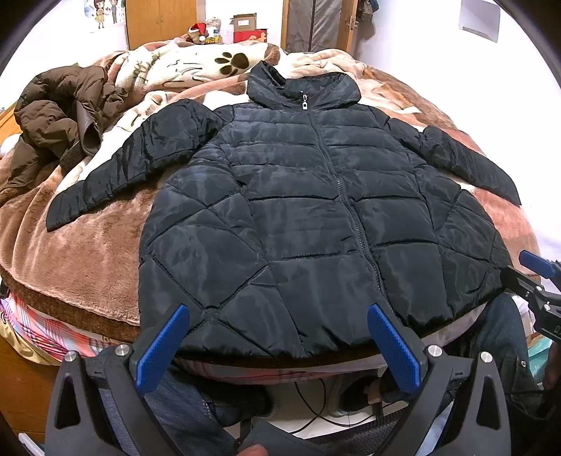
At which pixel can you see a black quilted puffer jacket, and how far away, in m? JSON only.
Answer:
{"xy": [315, 218], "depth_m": 0.257}

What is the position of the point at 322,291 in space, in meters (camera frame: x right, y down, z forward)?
(0.043, 0.048, 0.201)

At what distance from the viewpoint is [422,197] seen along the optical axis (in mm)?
285

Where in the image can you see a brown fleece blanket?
[87,253]

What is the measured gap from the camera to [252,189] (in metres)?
0.28

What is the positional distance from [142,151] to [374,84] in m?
0.96

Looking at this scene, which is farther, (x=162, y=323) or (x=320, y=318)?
(x=320, y=318)

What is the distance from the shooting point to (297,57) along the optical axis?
2.097ft

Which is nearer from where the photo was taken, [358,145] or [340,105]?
[358,145]

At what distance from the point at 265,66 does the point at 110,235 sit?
1.955 feet

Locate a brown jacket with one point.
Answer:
(56,126)

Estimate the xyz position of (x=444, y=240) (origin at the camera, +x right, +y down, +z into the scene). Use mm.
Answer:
(227, -2, 230)

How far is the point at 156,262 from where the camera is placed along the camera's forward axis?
0.580 feet

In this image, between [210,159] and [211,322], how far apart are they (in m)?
0.25

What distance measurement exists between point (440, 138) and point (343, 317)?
19.93 inches

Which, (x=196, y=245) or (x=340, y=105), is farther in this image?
(x=340, y=105)

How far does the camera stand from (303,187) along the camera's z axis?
0.29 metres

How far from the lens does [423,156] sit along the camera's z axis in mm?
370

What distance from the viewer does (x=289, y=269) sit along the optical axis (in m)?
0.22

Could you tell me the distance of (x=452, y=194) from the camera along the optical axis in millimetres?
269
